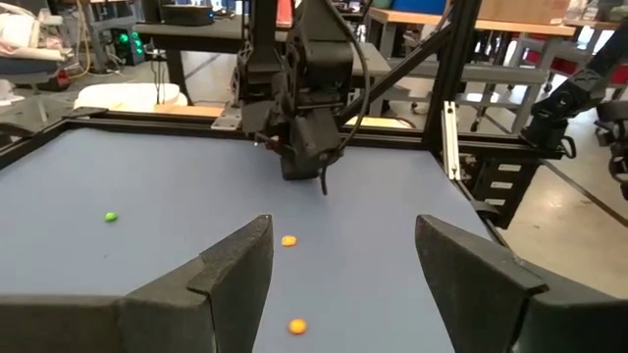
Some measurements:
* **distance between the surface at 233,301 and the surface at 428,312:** 29.7 cm
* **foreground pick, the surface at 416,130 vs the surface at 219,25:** the surface at 416,130
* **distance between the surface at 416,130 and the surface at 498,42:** 249.8 cm
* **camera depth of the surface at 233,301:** 7.0 cm
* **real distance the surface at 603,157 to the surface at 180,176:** 360.4 cm
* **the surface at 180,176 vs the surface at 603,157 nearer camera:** the surface at 180,176
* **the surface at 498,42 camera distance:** 256.9 cm
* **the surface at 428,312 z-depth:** 31.5 cm
